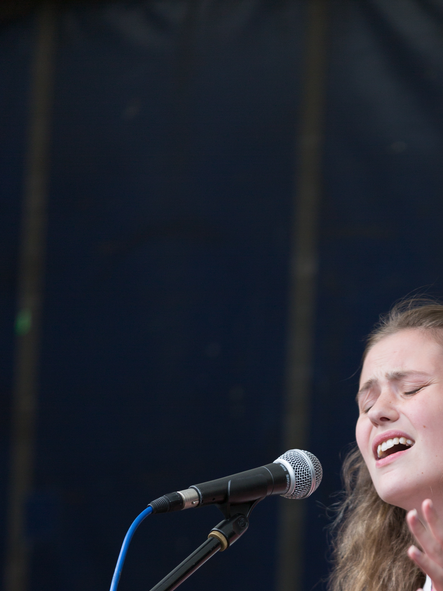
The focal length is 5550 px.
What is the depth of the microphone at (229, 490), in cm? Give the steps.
Edges: (152, 511), (317, 457)
Actual span across the line of sight ≈ 19.5 cm
Apparent span = √((317 − 152)² + (511 − 457)²) = 174 px
Depth = focal length × actual span ÷ apparent span = 5550 × 19.5 ÷ 174 = 622.0 cm
